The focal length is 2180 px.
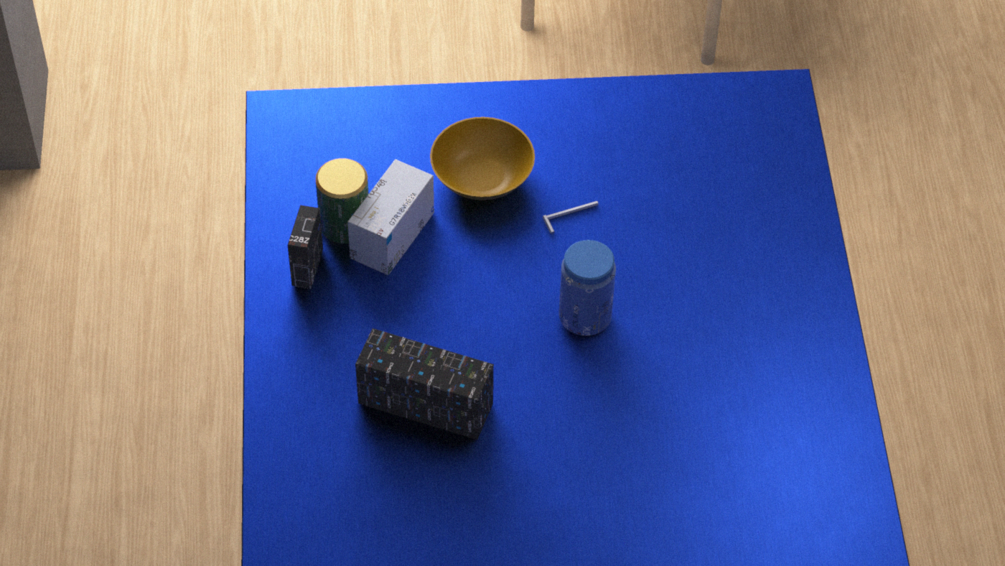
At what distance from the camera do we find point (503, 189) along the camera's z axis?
320.0cm

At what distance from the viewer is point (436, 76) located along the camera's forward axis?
4.437m

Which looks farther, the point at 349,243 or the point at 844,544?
the point at 349,243

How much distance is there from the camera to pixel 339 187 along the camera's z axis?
306.6 centimetres

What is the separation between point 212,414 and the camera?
12.900ft

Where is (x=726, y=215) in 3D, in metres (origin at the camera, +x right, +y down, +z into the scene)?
(0.326, -0.099, 3.186)

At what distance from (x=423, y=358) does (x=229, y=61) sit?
1.704 metres

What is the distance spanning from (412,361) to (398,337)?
1.72 inches

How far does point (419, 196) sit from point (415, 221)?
0.044 m

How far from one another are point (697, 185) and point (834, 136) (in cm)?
120.3

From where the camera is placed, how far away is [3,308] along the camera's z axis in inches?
160.25

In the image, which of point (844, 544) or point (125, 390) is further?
point (125, 390)

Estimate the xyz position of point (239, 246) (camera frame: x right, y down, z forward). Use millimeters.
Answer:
(-502, -71, 4166)

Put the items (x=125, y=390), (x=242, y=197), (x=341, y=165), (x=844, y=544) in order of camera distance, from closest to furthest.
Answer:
(x=844, y=544) < (x=341, y=165) < (x=125, y=390) < (x=242, y=197)

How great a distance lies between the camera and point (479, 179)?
3.217 m

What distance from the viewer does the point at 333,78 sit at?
4.430 meters

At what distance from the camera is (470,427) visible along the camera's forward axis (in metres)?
2.925
